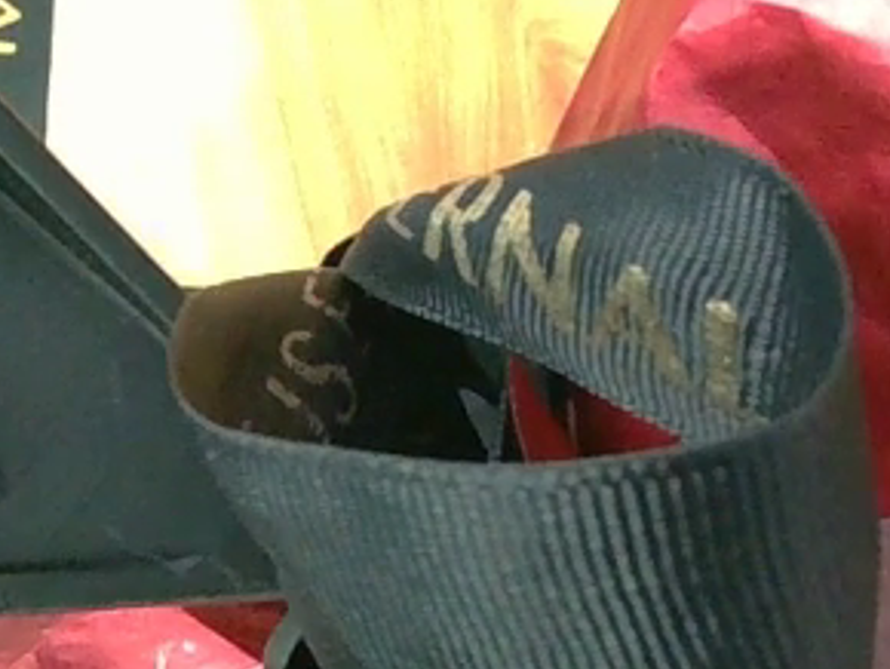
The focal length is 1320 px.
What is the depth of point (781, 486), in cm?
6.9
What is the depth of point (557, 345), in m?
0.092
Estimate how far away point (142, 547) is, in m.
0.114
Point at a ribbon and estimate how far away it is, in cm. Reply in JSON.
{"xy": [584, 514], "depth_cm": 6.7}
